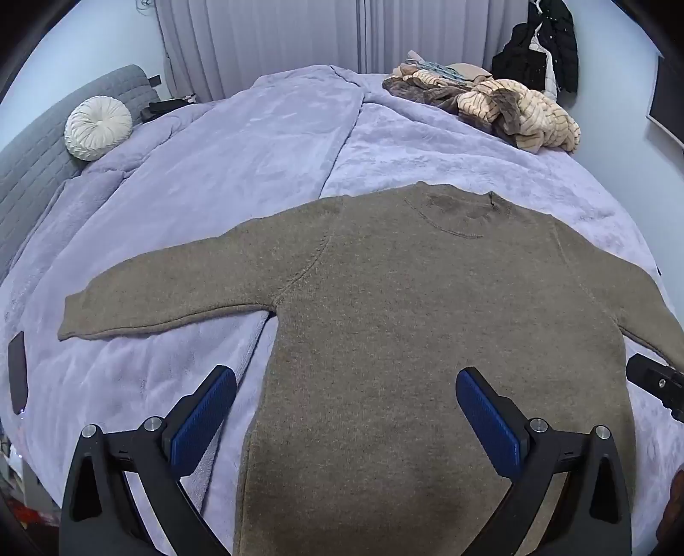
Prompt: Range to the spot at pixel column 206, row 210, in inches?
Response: About 13.9 in

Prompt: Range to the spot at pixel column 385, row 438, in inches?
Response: About 7.1 in

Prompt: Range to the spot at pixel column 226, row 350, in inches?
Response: About 9.2 in

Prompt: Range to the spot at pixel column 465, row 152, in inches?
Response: About 17.1 in

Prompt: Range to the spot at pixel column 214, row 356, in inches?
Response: About 9.0 in

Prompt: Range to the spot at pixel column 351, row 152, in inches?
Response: About 17.7 in

